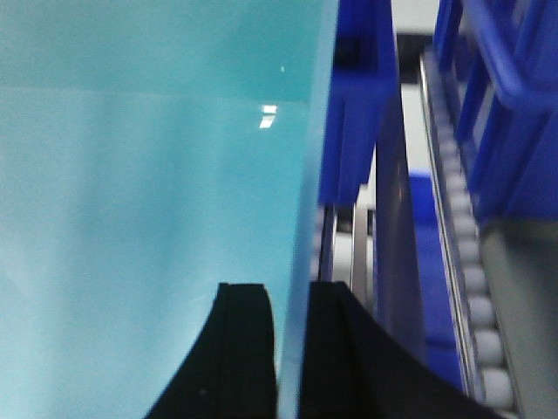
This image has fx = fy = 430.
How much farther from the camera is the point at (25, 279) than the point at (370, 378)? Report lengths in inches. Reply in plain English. The point at (25, 279) is farther by 5.4 inches.
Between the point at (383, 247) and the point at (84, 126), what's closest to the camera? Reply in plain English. The point at (84, 126) is closest.
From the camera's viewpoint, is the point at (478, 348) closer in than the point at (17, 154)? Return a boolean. False
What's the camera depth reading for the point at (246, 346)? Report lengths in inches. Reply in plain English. Close to 3.4 inches.
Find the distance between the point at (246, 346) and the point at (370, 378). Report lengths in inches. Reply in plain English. It's about 1.0 inches.
